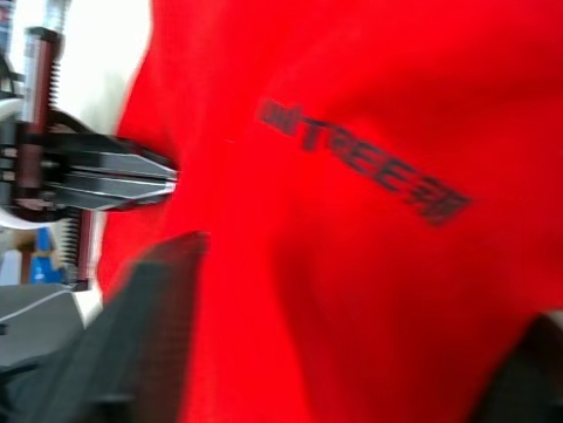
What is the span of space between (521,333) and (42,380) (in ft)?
0.229

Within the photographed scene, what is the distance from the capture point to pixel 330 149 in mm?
102

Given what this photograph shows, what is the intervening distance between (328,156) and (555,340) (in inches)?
2.19

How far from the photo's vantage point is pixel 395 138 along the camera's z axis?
88 mm

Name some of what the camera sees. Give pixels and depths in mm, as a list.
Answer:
- printed lettering [361,162]: 94 mm

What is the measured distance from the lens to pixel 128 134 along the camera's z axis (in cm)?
21.4

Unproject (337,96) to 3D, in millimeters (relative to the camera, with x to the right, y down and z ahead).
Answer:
(12, -26, 101)

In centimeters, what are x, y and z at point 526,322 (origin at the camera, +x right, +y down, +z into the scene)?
(3.7, 1.7, 6.8)

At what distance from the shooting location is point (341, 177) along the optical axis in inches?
3.87

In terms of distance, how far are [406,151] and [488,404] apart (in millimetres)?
44

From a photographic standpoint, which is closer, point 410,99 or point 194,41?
point 410,99

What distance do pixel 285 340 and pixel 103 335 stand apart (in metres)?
0.057

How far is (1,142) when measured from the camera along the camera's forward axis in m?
0.199

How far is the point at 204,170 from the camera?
15.9cm

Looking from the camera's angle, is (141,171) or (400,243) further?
(141,171)

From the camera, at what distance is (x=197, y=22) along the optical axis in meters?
0.167

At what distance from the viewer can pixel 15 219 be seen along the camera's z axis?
0.675ft

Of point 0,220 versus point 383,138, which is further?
point 0,220
